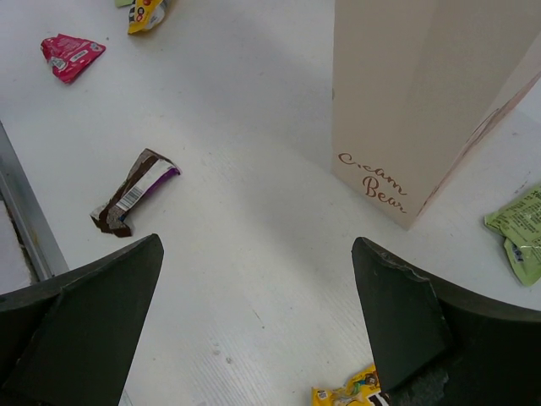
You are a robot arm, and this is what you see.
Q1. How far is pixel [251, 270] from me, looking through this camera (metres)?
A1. Somewhere near 0.369 m.

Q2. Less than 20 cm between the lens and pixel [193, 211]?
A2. No.

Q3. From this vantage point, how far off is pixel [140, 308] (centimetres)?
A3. Approximately 12.7 cm.

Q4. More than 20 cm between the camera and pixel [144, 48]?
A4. Yes.

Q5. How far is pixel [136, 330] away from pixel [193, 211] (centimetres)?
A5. It's about 28.8 cm.

